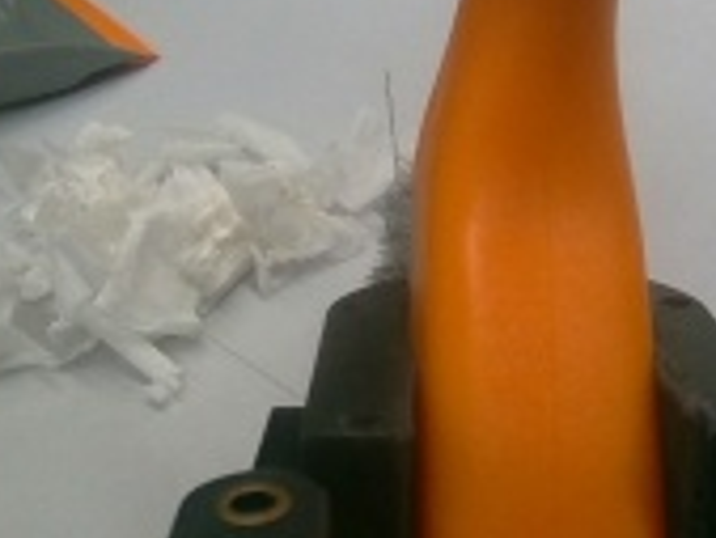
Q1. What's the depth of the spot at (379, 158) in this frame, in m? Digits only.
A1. 0.343

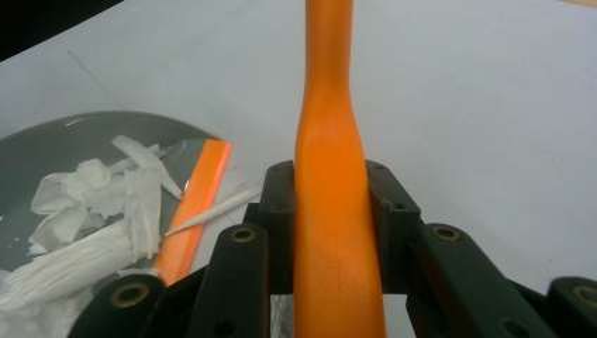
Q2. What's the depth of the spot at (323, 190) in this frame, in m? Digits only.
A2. 0.087

